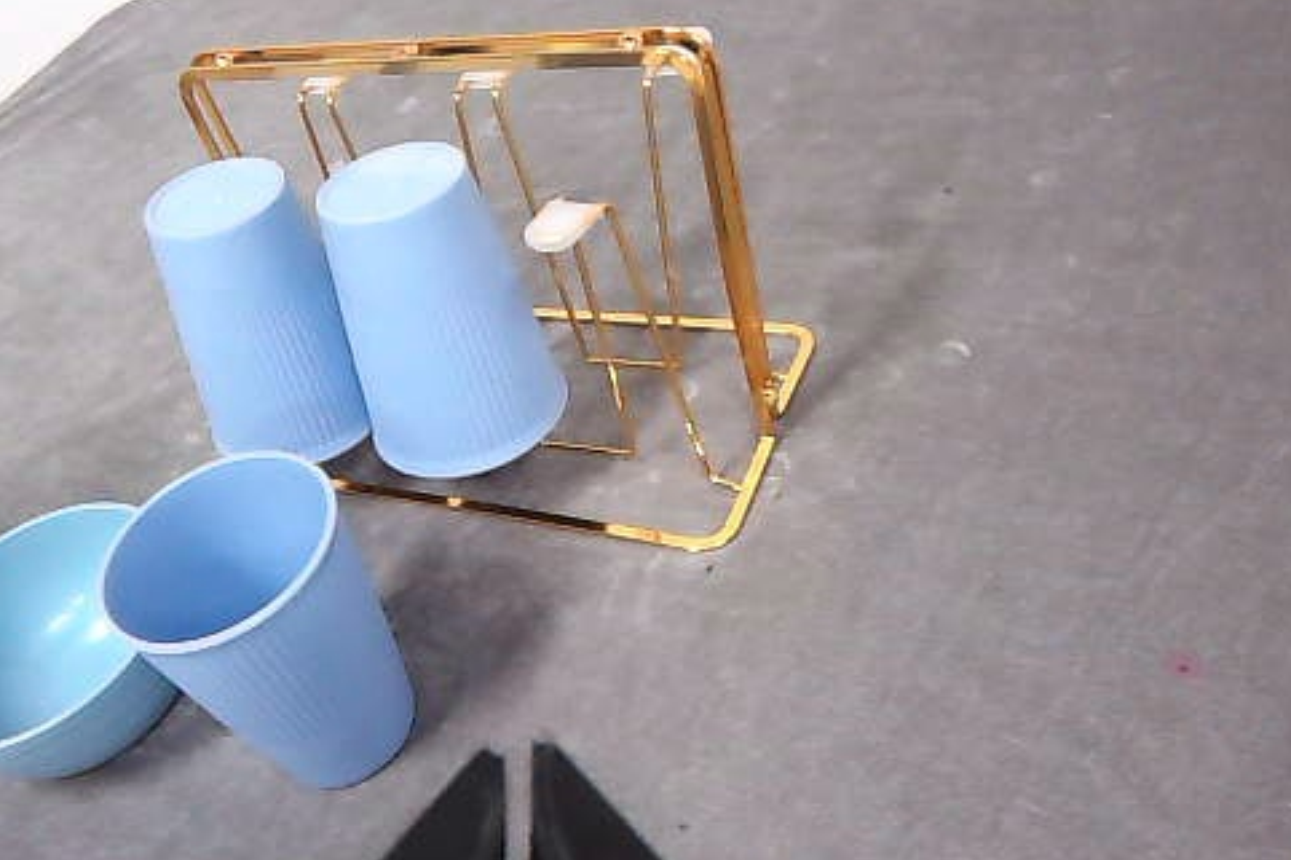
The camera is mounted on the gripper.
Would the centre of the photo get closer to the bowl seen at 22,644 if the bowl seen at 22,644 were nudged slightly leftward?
No
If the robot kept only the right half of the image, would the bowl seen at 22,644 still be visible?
No
